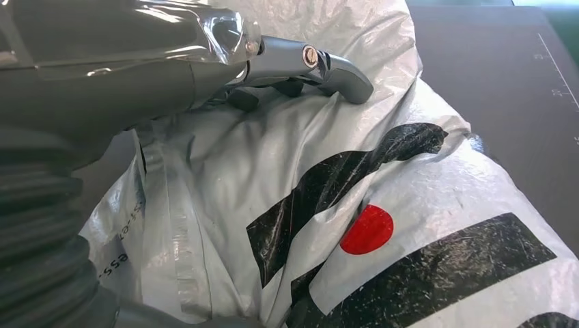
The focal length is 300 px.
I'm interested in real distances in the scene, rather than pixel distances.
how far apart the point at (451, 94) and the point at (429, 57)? Approximately 4.3 centimeters
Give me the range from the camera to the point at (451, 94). Approximately 20.1 centimeters
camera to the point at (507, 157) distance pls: Approximately 16.7 centimeters
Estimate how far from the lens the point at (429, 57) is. Approximately 22.6 centimeters
